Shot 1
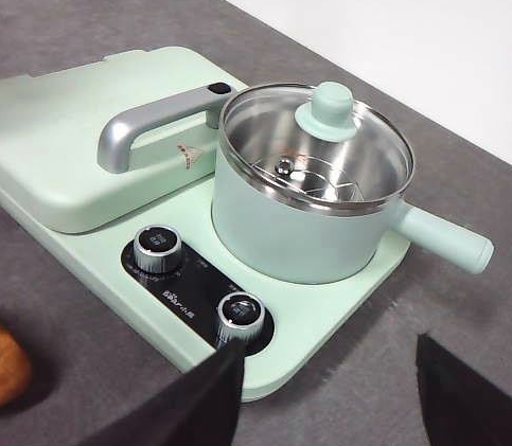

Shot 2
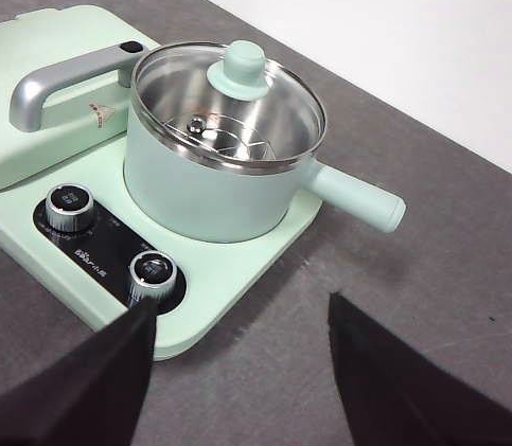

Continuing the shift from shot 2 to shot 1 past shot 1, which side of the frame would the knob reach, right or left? right
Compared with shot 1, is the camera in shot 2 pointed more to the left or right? right
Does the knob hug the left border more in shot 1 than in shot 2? no
